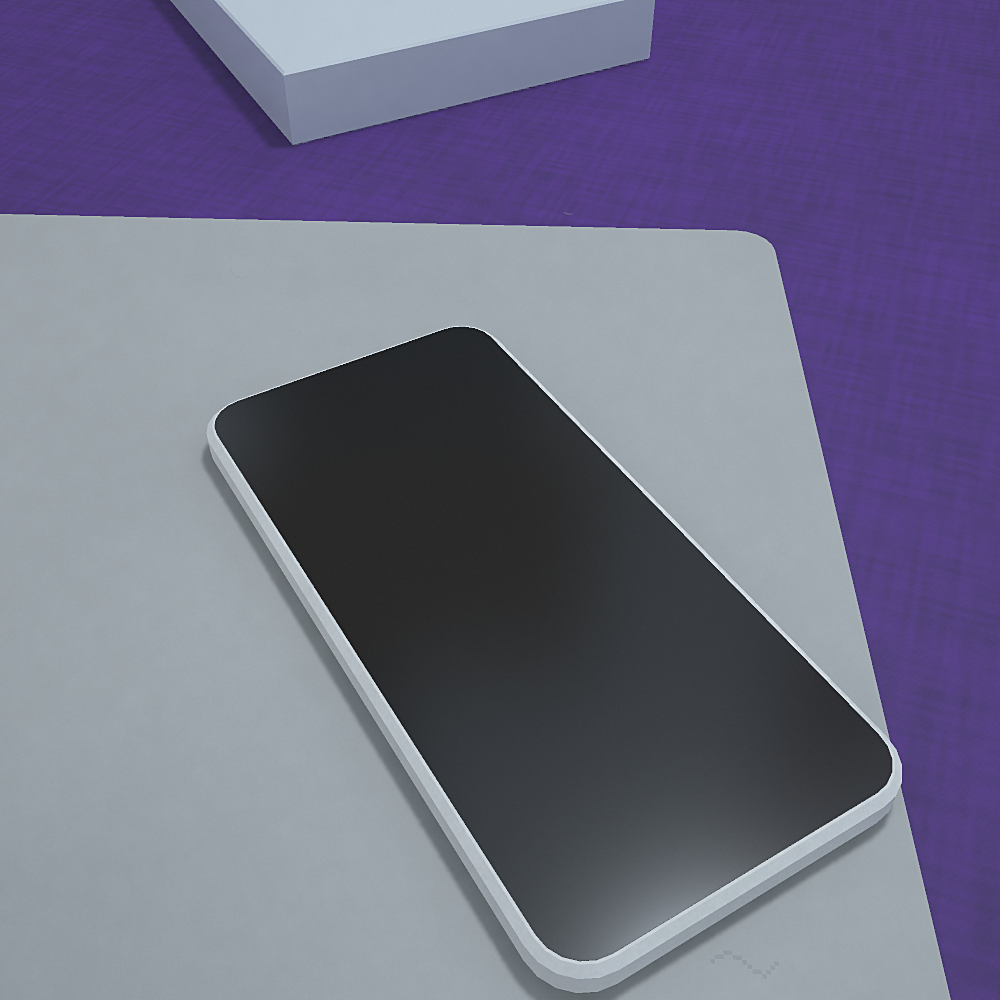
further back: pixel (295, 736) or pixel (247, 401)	pixel (247, 401)
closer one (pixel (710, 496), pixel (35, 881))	pixel (35, 881)
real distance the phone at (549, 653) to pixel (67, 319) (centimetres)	17
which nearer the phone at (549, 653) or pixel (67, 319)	phone at (549, 653)
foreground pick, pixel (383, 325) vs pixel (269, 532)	pixel (269, 532)
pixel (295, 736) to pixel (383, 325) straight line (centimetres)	12
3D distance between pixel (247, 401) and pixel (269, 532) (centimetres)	4
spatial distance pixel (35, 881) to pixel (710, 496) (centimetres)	15
